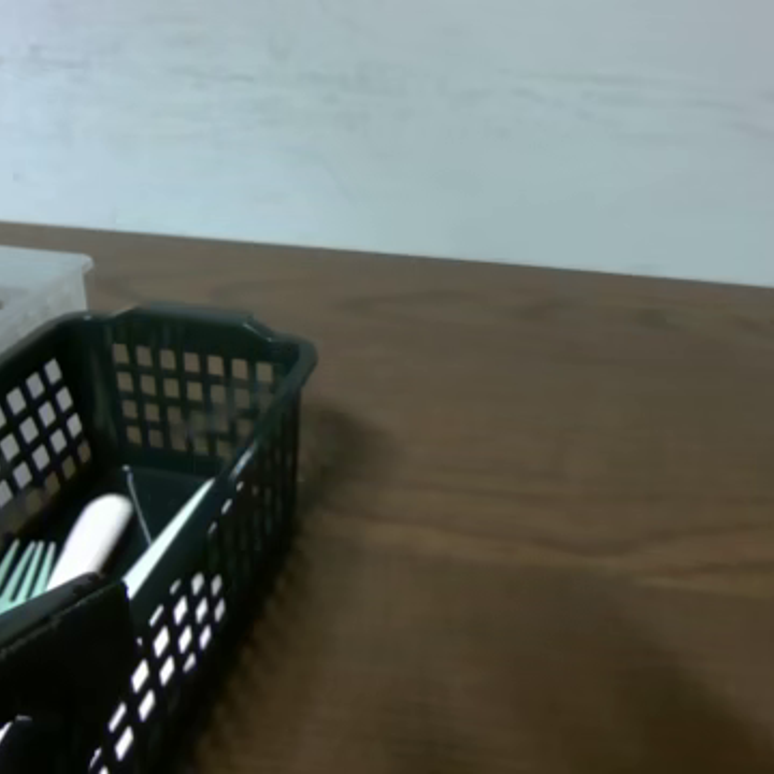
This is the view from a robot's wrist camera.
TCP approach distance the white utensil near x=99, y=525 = 18.4 centimetres
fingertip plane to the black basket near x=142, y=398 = 23.1 centimetres
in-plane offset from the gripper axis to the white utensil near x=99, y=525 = 16.0 centimetres to the left, 11.6 centimetres down
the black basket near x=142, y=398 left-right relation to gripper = left
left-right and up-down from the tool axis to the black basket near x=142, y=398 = 15.2 centimetres to the left, 7.5 centimetres down
